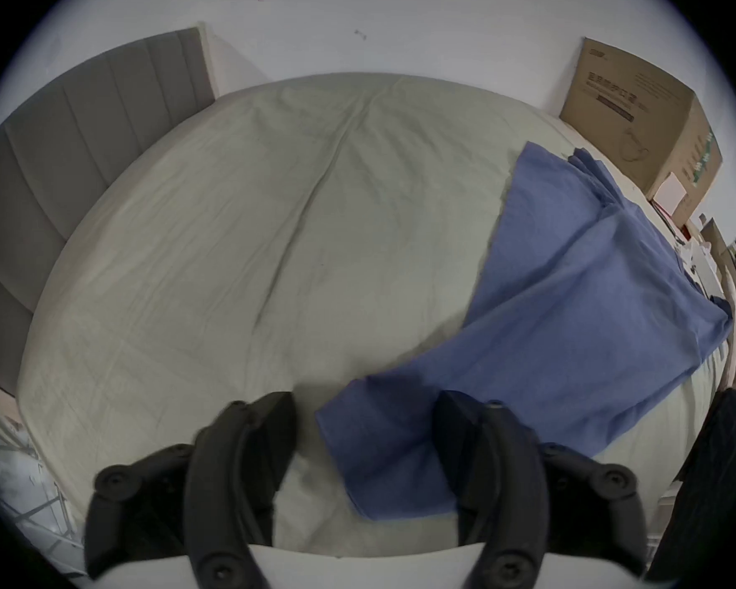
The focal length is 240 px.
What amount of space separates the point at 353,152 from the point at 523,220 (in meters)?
0.180

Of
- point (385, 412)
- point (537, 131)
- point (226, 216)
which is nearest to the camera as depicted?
point (385, 412)

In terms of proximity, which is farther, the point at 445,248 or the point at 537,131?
the point at 537,131

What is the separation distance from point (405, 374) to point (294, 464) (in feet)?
0.254

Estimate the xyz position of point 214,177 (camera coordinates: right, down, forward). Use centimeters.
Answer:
(-17.1, -13.2, 20.9)

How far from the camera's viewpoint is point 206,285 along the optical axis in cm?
13.6

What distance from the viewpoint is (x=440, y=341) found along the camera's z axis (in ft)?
0.394

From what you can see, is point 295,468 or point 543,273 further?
point 543,273

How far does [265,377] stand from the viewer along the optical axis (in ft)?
0.355

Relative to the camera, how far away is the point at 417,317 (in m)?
0.127

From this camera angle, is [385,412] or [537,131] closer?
[385,412]

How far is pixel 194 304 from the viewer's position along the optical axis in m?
0.128

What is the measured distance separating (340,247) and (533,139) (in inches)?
18.23

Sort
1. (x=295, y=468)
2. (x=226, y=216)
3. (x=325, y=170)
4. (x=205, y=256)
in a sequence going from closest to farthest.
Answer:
1. (x=295, y=468)
2. (x=205, y=256)
3. (x=226, y=216)
4. (x=325, y=170)

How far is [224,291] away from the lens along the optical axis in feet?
0.438

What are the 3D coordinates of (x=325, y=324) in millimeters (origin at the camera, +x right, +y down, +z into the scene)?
(-23, 16, 124)

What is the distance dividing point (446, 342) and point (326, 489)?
104 mm

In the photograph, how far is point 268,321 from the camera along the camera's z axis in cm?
12.4

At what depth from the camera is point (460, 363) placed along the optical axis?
133mm

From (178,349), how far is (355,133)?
0.950ft

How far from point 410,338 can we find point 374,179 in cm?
14.5

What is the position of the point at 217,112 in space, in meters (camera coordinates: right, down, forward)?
(-0.381, -0.468, 0.406)

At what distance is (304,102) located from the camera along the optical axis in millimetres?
354
